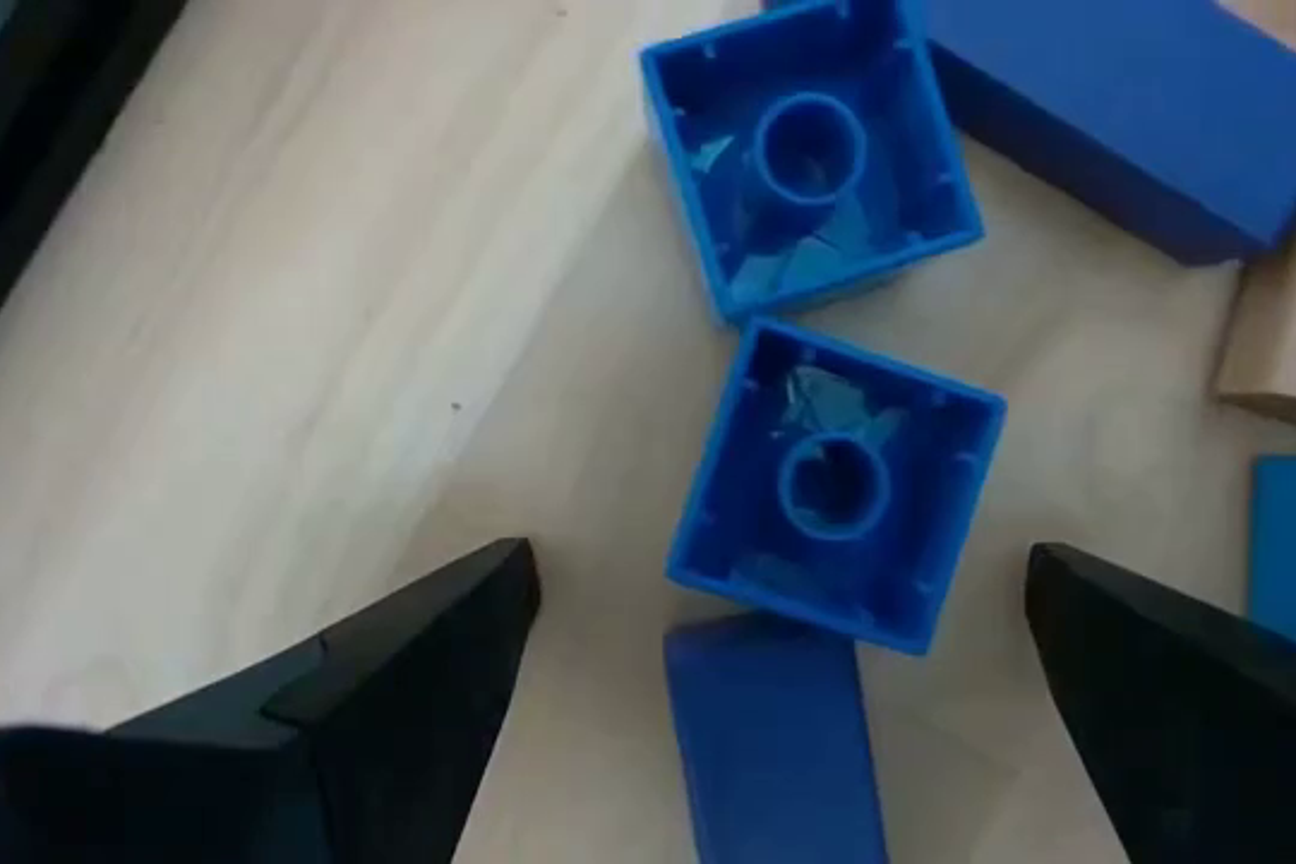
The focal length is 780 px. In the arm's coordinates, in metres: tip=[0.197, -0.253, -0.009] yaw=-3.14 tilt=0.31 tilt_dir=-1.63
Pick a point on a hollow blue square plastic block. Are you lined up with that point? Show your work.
Hollow blue square plastic block: pixel (834, 488)
Where the gripper would land: (778, 569)
Error right in the picture: about 0.005 m
Error up in the picture: about 0.013 m
Picture right, in the arm's axes = (cos(yaw), sin(yaw)) = (cos(-3.14), sin(-3.14)) = (-1.000, -0.002)
Picture up, in the arm's axes = (-sin(yaw), cos(yaw)) = (0.002, -1.000)
Move = error right * picture right + error up * picture up = 0.005 * (-1.000, -0.002) + 0.013 * (0.002, -1.000) = (-0.005, -0.013) m
Goal = tip + move = (0.197, -0.253) + (-0.005, -0.013) = (0.192, -0.266) m
Distance to move = sqrt((-0.005)^2 + (-0.013)^2) = 0.014 m
Lined up (within 0.02 m)? 0.014 < 0.02, so yes
